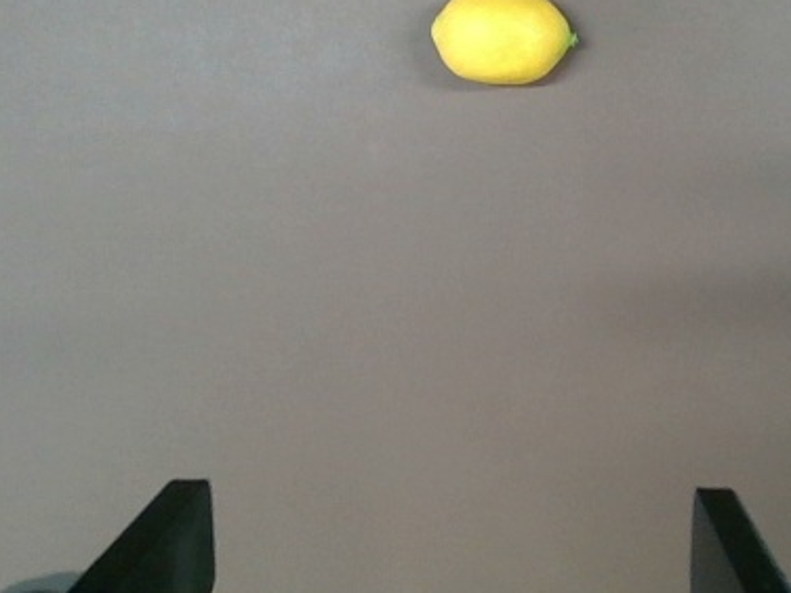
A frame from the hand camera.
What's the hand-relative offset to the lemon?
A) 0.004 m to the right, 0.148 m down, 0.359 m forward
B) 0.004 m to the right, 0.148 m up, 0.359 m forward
B) 0.004 m to the right, 0.148 m up, 0.359 m forward
